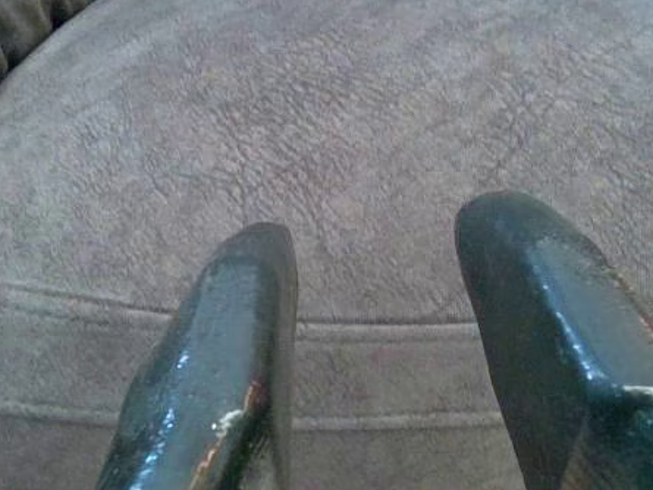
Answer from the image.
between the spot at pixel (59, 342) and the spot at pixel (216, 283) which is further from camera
It would be the spot at pixel (59, 342).
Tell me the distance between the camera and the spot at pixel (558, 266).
Around 7 cm.
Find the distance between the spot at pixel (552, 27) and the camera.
It's roughly 22 cm from the lens.
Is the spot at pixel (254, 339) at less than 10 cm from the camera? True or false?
True.
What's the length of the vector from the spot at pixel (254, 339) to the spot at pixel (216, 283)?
Straight line: 1 cm.
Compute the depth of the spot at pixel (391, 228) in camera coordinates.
That's 19 cm.
